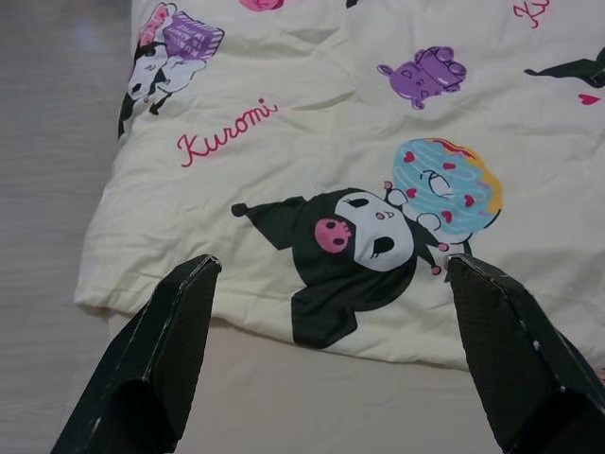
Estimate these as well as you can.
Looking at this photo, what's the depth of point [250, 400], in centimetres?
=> 38.3
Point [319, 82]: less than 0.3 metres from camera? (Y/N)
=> N
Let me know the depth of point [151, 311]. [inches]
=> 3.1
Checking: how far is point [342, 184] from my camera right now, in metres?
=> 0.437
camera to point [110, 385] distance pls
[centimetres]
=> 6.5
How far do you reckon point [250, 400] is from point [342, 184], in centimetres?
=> 24.4
